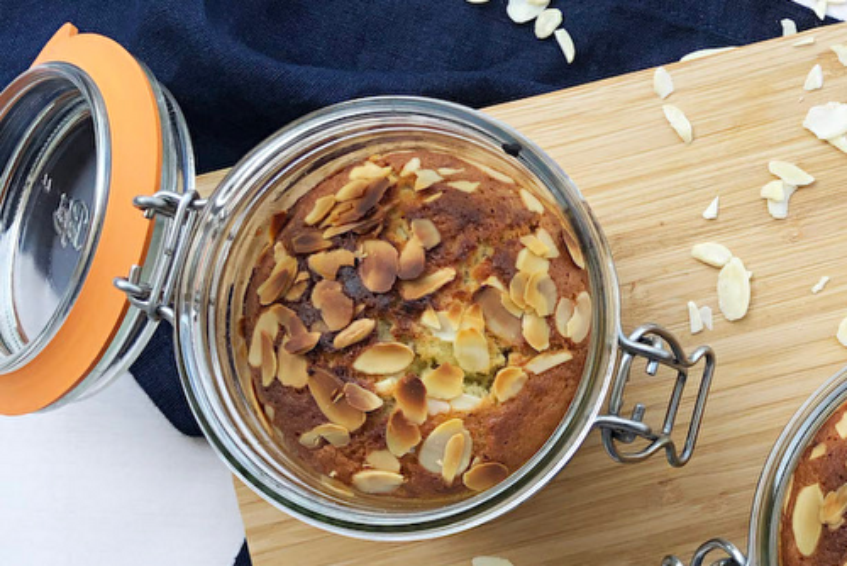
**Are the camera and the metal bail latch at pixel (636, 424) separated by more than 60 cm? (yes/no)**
no

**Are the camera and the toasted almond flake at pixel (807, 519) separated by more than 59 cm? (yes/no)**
no

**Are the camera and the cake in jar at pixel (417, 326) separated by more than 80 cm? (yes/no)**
no

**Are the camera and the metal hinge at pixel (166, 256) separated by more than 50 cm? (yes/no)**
no

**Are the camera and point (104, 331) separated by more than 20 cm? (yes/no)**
yes

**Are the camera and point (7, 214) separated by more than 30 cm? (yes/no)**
yes

